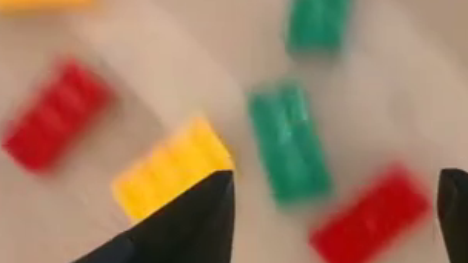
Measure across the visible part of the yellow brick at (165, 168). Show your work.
Actual span ≈ 6.3 cm
Edges: (116, 196), (221, 138)
Span in the image = √((221 − 116)² + (196 − 138)²) = 120 px
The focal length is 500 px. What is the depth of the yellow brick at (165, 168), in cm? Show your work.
Distance from the camera = focal length × actual span / span in the image = 500 × 6.3 / 120 = 26.2 cm
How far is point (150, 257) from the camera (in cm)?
6.7
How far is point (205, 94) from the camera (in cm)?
28.3
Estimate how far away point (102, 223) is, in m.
0.281
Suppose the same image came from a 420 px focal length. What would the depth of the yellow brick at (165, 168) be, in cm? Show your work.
Distance from the camera = focal length × actual span / span in the image = 420 × 6.3 / 120 = 22.1 cm
